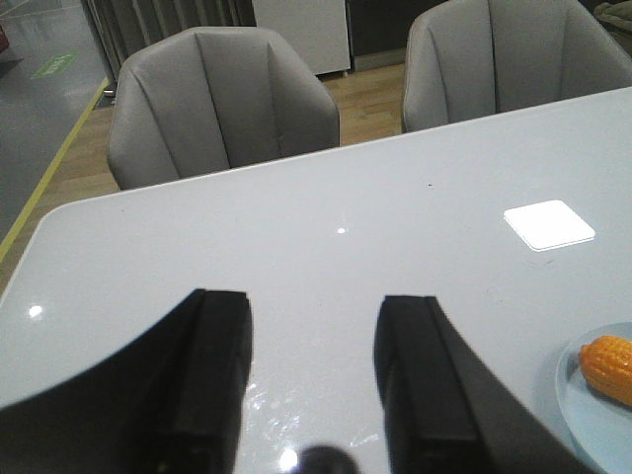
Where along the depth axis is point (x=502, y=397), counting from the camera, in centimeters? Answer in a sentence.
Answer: The estimated depth of point (x=502, y=397) from the camera is 7.9 cm.
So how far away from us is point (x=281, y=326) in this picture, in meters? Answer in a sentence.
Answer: In this image, the depth of point (x=281, y=326) is roughly 0.549 m.
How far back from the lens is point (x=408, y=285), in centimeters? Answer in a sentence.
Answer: The range from the camera to point (x=408, y=285) is 57.4 cm.
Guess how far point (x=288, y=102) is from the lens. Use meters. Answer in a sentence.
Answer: The depth of point (x=288, y=102) is 1.089 m.
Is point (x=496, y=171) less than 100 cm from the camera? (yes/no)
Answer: yes
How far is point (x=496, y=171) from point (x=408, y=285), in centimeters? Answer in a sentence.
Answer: The estimated distance from point (x=408, y=285) to point (x=496, y=171) is 29.2 cm.
